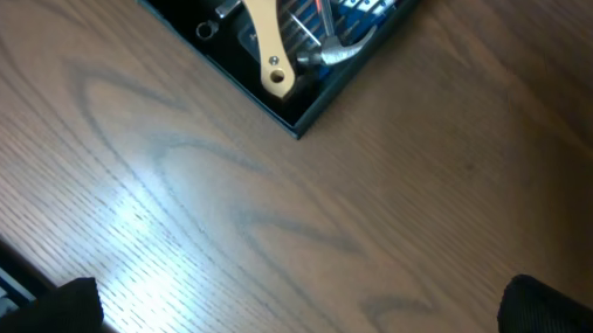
Query: What is the depth value of point [404, 1]?
Result: ~11.4 inches
Query: Depth reading at point [149, 252]?
Result: ~13.1 inches
Query: So is point [257, 184] further from the camera than 7 inches, would you say? True or false?
Result: True
Query: Camera-to-point [154, 182] range?
Result: ~13.0 inches
Query: Give an estimate of the distance between point [154, 182] and point [257, 184].
Result: ~3.6 inches
